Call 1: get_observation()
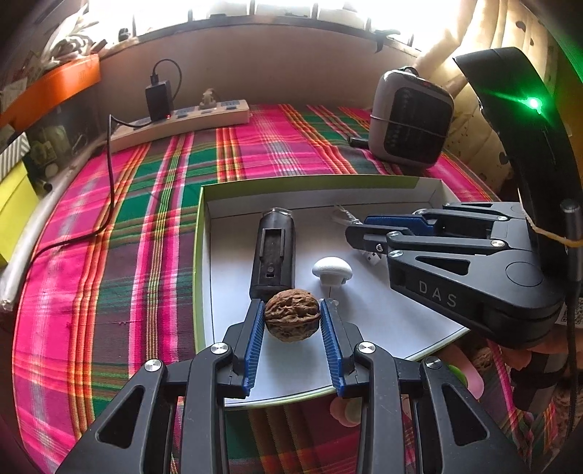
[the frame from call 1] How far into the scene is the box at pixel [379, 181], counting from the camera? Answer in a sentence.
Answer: As far as I can tell, the box at pixel [379, 181] is 188 mm from the camera.
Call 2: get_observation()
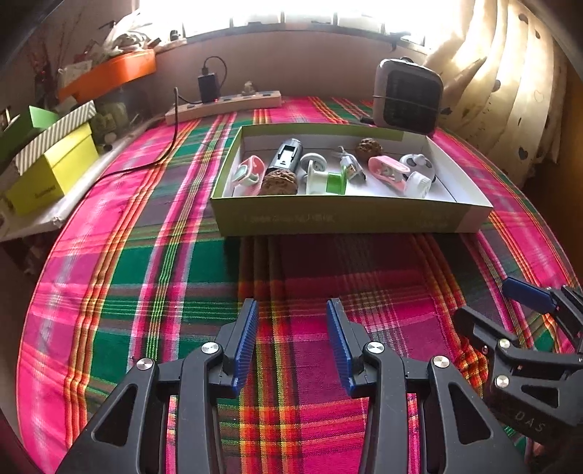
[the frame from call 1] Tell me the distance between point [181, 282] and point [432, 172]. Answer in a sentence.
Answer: The segment joining point [181, 282] and point [432, 172] has a length of 365 mm.
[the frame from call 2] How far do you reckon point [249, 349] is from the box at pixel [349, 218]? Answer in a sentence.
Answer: The segment joining point [249, 349] and the box at pixel [349, 218] has a length of 106 mm.
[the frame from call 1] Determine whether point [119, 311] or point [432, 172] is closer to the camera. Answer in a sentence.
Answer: Of point [119, 311] and point [432, 172], the camera is closer to point [119, 311].
